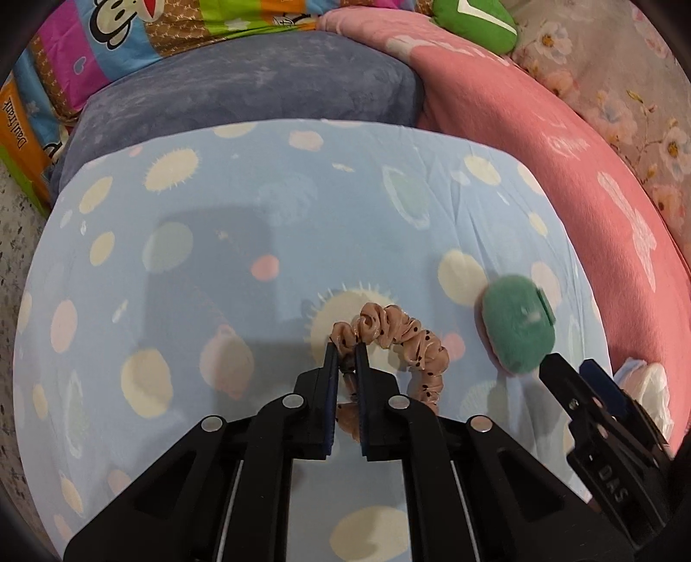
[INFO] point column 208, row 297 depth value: 16 cm.
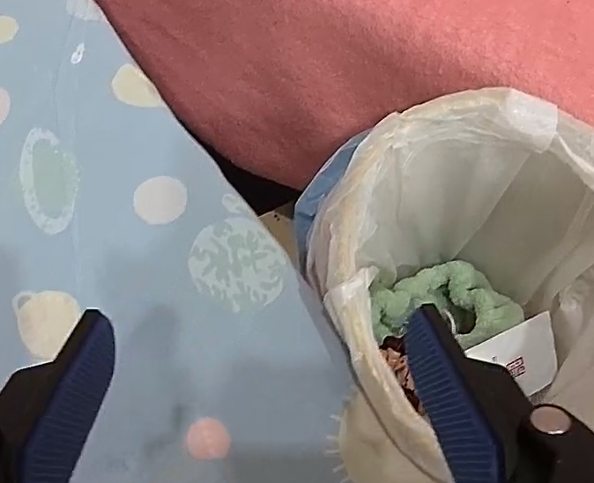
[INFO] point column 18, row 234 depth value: 26 cm.
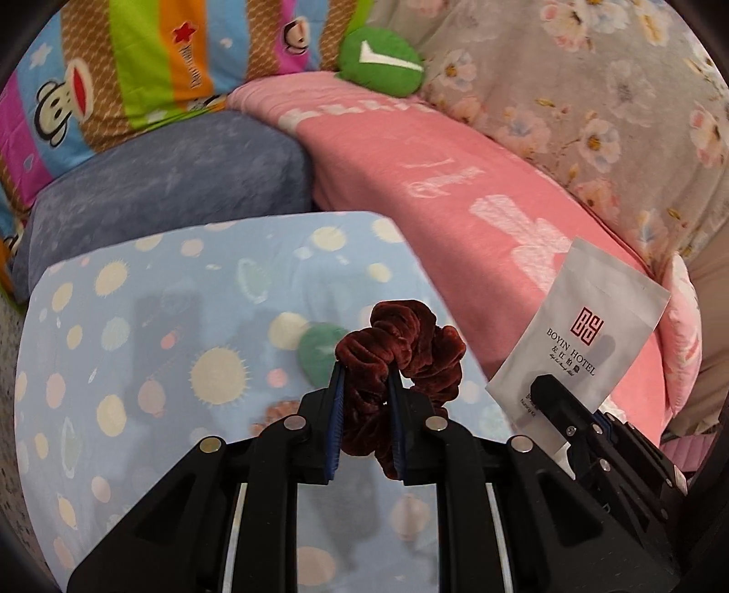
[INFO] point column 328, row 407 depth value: 9 cm.
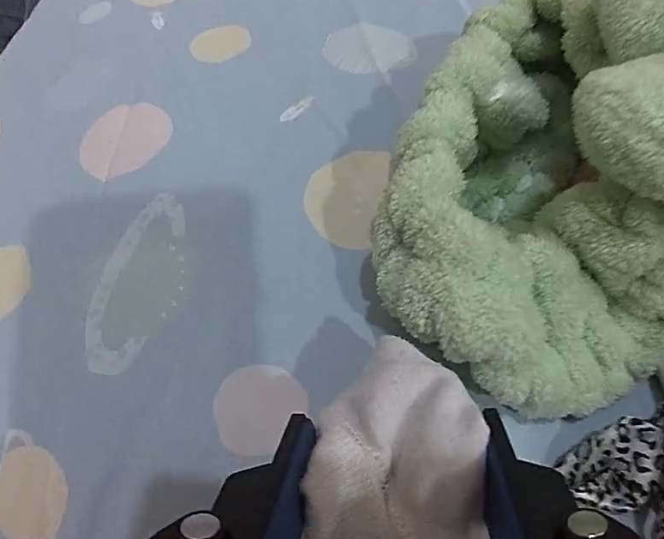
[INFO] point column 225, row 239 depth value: 19 cm.
